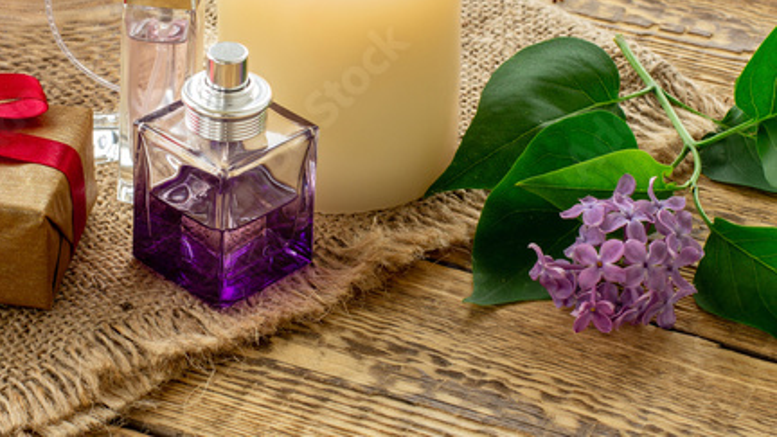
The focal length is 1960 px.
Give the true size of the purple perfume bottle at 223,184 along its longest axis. Approximately 7.9 centimetres.
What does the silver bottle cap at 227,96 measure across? Approximately 2.6 centimetres.
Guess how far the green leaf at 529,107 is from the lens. Approximately 61.5 centimetres.
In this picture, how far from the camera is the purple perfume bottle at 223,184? Approximately 57.6 centimetres.
